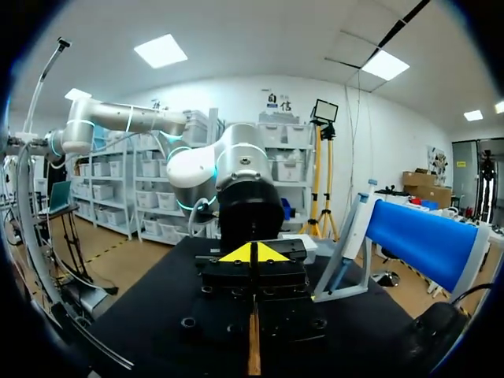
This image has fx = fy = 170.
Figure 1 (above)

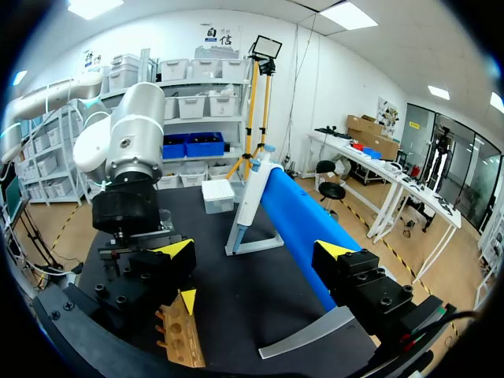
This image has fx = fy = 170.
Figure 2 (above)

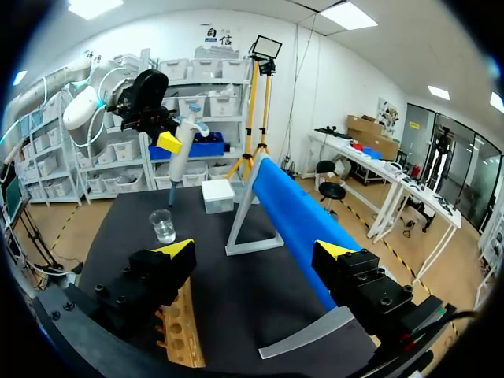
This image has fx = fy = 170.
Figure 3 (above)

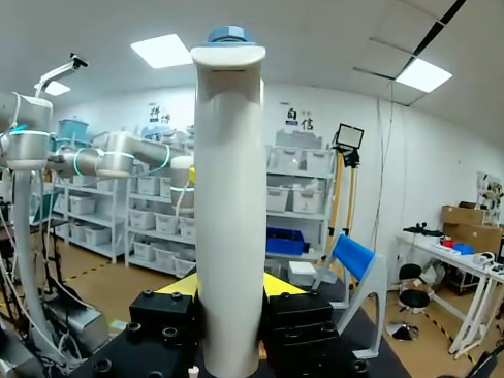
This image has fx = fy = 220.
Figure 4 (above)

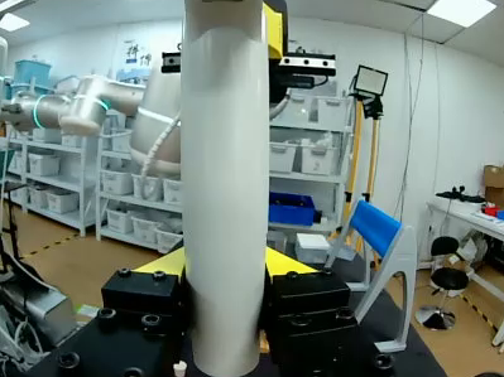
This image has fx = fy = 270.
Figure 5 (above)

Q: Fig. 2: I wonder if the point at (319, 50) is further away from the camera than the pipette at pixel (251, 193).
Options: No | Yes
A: Yes
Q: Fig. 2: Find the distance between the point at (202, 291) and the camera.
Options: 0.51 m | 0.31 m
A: 0.31 m
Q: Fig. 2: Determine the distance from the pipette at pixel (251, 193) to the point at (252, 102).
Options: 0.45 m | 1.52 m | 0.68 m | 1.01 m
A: 1.52 m
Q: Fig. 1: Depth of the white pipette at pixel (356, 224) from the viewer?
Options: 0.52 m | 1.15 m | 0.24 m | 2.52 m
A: 0.24 m
